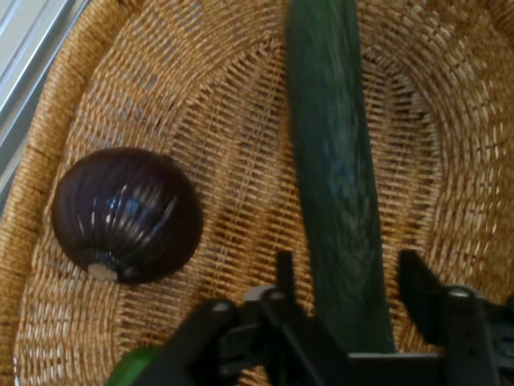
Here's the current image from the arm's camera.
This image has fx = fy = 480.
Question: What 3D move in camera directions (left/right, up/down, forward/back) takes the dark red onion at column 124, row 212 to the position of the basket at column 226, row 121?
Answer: right by 0.046 meters, then up by 0.057 meters, then forward by 0.072 meters

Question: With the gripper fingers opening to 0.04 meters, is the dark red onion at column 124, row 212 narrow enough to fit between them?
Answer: no

